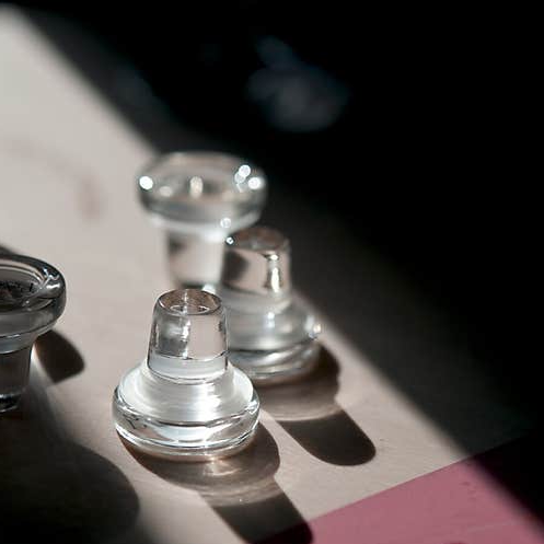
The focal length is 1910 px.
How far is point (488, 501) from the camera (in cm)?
36.9
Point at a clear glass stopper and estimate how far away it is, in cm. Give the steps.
Position in the image: (187, 385)
Opposite edges: (185, 458), (187, 289)
Size in pixels = √((187 − 185)² + (458 − 289)²) = 169 px
True size ≈ 3.3 cm
Depth = focal length × true size / size in pixels = 1910 × 3.3 / 169 = 37.3 cm
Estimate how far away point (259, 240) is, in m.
0.407
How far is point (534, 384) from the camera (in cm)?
41.4
